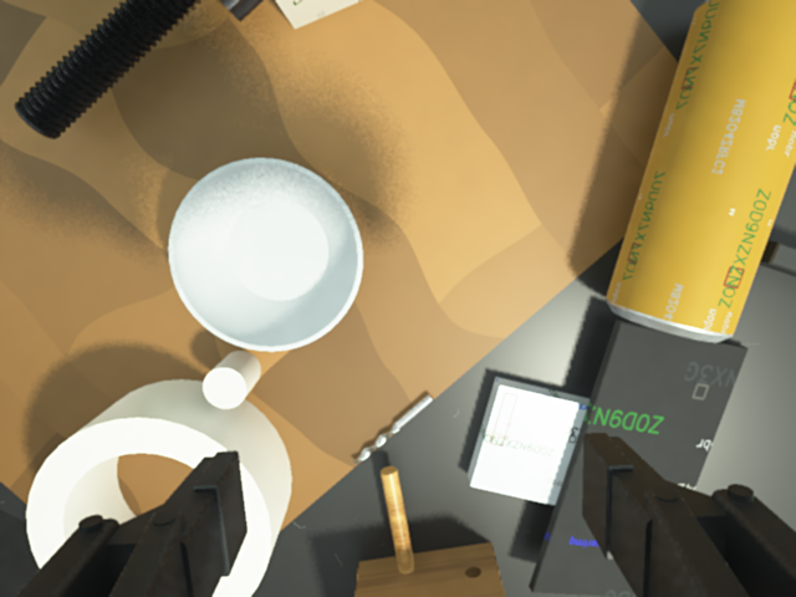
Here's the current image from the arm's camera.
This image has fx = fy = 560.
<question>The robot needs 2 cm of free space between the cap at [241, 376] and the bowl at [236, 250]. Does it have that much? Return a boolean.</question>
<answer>False</answer>
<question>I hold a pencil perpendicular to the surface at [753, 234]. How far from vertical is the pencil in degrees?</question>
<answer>21 degrees</answer>
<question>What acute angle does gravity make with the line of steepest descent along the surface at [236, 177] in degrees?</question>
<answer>27 degrees</answer>
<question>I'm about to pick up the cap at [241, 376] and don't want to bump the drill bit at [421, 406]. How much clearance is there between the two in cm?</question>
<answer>6 cm</answer>
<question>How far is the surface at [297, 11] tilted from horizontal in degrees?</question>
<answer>90 degrees</answer>
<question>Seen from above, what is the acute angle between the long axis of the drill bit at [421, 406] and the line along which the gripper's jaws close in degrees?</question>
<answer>40 degrees</answer>
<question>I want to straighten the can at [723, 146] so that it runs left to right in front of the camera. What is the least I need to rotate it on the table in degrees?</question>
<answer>77 degrees</answer>
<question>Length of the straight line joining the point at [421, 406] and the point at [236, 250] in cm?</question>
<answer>12 cm</answer>
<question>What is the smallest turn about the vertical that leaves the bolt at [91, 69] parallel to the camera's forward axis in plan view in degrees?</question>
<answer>50 degrees</answer>
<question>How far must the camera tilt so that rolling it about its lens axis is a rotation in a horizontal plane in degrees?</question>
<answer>11 degrees</answer>
